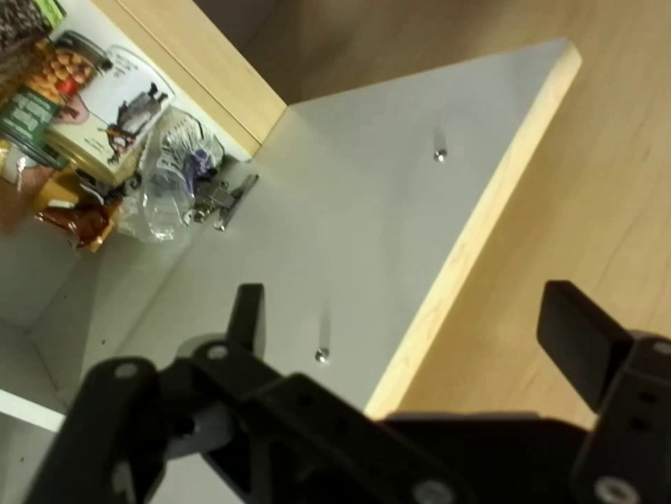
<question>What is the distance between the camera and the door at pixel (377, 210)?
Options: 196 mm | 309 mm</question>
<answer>309 mm</answer>
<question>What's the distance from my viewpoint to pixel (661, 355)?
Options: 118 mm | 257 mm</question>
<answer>118 mm</answer>
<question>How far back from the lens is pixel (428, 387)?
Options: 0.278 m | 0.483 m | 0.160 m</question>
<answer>0.278 m</answer>
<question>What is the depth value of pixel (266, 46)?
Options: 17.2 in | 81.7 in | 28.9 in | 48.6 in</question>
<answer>28.9 in</answer>
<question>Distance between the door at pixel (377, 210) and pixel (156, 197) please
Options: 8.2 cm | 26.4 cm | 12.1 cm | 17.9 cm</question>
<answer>26.4 cm</answer>
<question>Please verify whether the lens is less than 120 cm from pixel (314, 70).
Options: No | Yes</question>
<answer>Yes</answer>
